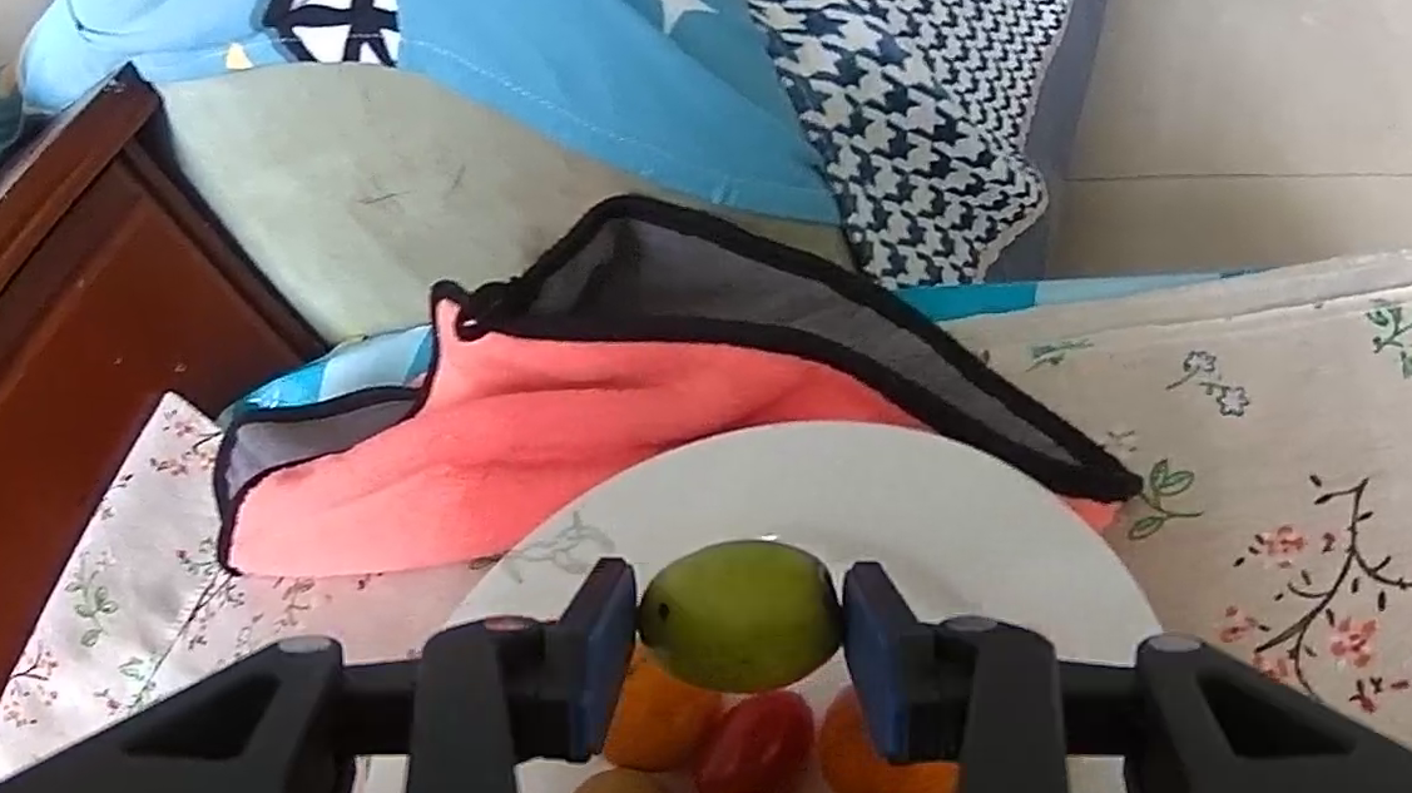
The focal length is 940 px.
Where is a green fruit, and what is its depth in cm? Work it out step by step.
Location: (743, 614)
Edge pixels: (739, 541), (739, 692)
Span in pixels = 692 - 541 = 151 px
True span ≈ 2.2 cm
Distance = focal length · true span / span in pixels = 940 · 2.2 / 151 = 13.7 cm
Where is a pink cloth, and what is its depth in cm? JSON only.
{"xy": [520, 427], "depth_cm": 28.1}
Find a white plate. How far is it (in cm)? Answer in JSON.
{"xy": [959, 529], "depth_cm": 20.7}
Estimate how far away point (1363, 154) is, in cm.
63.7
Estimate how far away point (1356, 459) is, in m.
0.184
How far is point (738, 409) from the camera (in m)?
0.258
